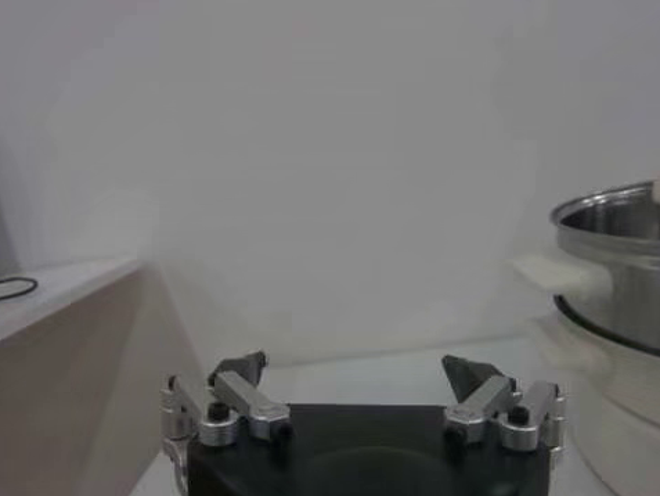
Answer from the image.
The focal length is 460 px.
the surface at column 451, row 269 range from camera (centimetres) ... 64.5
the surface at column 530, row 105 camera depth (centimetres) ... 59.8
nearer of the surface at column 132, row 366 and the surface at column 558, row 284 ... surface at column 558, row 284
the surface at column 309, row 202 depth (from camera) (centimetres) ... 65.4
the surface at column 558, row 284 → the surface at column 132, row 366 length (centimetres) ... 66.1
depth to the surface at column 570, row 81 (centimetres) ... 58.7
